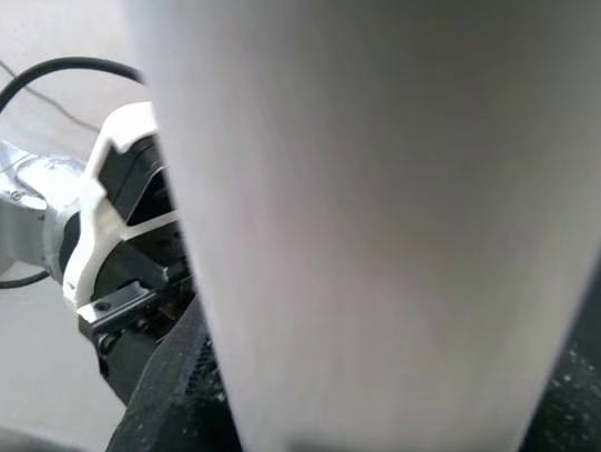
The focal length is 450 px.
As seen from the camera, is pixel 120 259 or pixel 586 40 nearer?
pixel 586 40

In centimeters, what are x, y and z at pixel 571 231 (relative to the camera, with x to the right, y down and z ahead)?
(3.0, 0.1, 4.9)

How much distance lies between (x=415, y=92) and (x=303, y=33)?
0.037 feet

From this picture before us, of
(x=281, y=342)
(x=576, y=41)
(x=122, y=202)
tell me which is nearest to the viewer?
(x=576, y=41)

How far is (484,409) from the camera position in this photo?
2.50 inches

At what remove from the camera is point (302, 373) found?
0.200 ft

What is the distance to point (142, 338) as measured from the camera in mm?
156

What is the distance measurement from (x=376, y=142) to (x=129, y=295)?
5.53 inches

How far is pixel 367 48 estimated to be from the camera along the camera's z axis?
38 millimetres

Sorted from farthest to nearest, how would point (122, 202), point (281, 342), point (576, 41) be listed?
point (122, 202) → point (281, 342) → point (576, 41)

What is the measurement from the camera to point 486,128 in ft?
0.14

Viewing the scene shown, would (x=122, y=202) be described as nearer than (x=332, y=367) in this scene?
No

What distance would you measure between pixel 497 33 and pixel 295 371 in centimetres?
4.6

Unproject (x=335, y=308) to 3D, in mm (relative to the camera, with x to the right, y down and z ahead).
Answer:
(4, 10, 54)

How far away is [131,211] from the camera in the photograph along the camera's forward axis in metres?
0.16

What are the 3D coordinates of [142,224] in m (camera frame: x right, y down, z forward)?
(-0.058, -0.001, 0.165)

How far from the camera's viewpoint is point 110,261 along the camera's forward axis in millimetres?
172

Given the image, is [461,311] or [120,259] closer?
[461,311]

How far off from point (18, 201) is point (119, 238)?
117mm

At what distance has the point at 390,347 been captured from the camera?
2.22 inches

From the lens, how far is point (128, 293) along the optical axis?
163 millimetres

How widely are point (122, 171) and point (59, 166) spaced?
0.400 feet

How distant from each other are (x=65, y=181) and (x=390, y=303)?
23.3 centimetres
